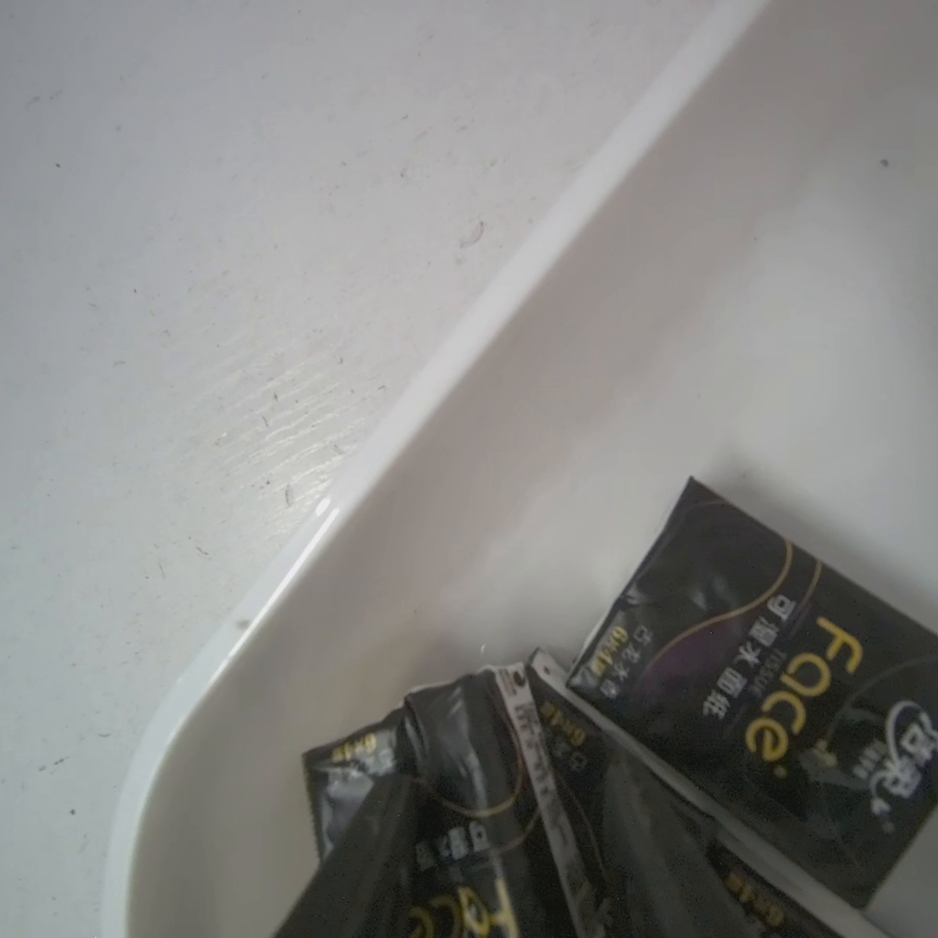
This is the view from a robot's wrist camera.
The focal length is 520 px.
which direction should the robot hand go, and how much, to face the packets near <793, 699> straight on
6.0 centimeters to the right; 0.6 centimeters up

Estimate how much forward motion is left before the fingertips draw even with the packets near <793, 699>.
1.3 centimeters

